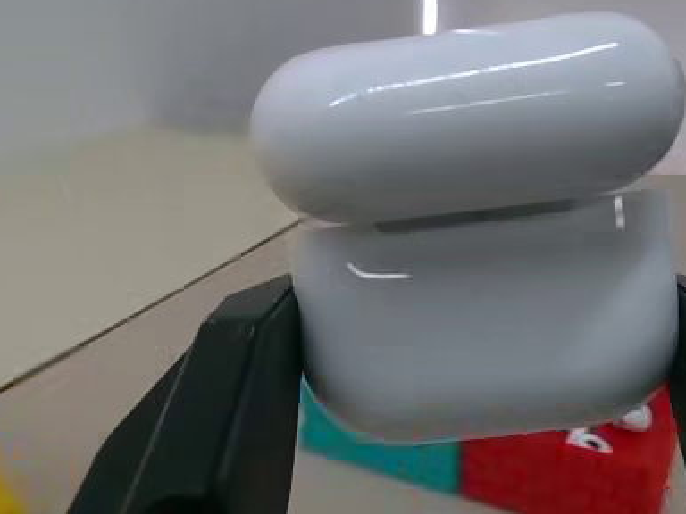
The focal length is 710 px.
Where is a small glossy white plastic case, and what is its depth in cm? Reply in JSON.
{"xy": [486, 295], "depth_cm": 8.7}
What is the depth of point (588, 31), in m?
0.08
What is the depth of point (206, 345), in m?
0.08
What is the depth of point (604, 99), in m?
0.08
